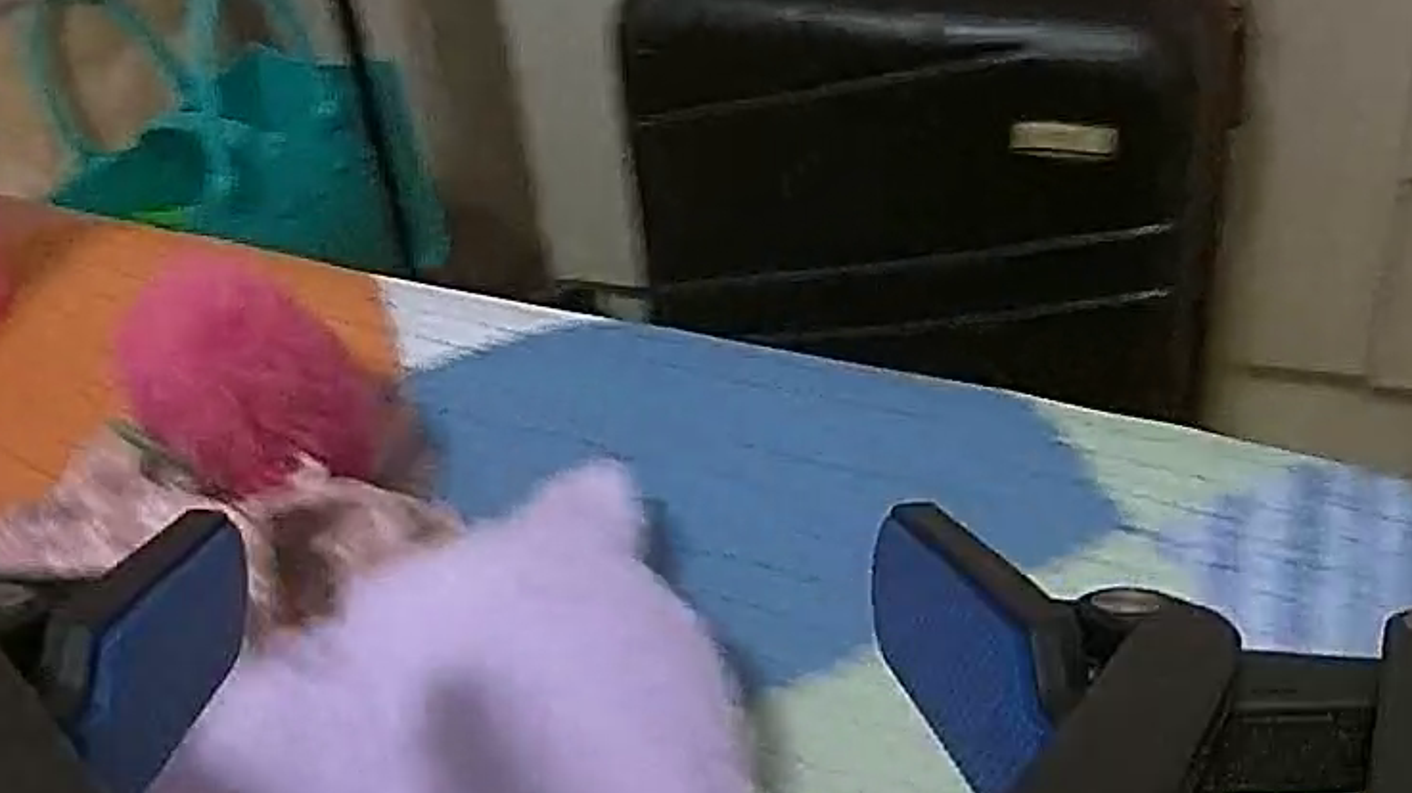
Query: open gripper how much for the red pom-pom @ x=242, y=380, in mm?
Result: 51 millimetres
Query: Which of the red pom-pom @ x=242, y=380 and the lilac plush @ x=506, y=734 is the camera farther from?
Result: the red pom-pom
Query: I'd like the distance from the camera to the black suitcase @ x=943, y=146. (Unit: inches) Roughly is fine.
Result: 30 inches
